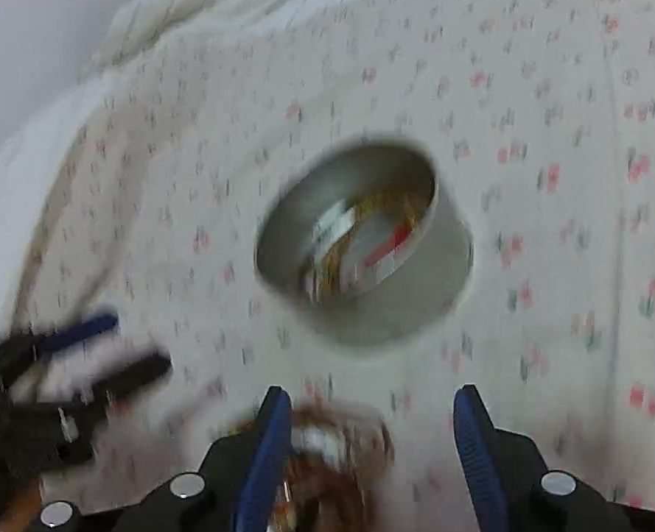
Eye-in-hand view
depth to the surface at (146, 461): 23.6 cm.
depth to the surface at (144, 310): 37.2 cm.
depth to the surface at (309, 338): 23.8 cm.
